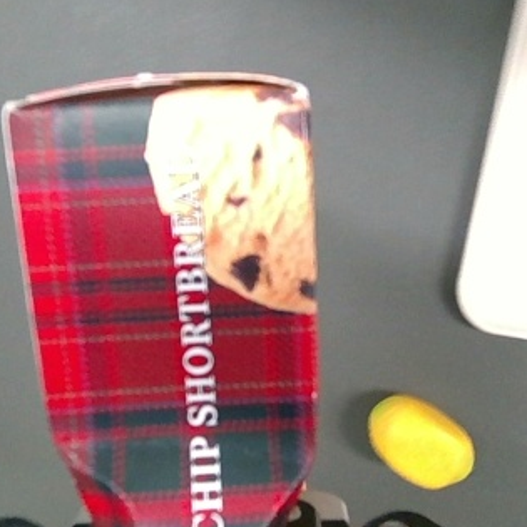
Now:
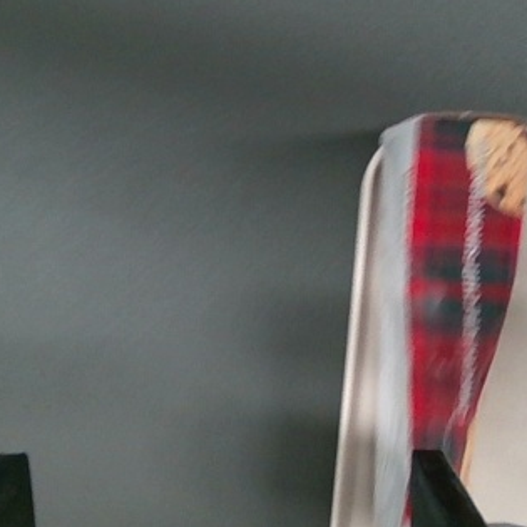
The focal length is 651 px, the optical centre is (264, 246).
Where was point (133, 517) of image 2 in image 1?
[379, 182]
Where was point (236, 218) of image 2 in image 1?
out of view
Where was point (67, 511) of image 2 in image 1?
[339, 172]
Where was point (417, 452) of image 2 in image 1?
on the gripper
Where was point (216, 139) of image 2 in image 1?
out of view
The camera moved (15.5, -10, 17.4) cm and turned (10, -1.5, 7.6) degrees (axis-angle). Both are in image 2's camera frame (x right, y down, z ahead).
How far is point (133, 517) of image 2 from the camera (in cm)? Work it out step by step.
Same point in image 1: (379, 182)
Lens distortion: small
Without the rotation = (379, 182) rotated by (-10, 1.5, -7.6) degrees = (394, 280)
Parallax in x = 394 - 133 = 261 px
Pixels from centre = 394 - 264 = 130 px
Depth = (focal length * move right - pixels from centre * move ahead) / parallax = (651 * 15.5 - 130 * 17.4) / 261 = (10090.5 - 2262) / 261 = 7828.5 / 261 = 30.0 cm
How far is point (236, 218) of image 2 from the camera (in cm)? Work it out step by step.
Same point in image 1: out of view, so can't triangulate
Estimated depth ≈ 29.3 cm
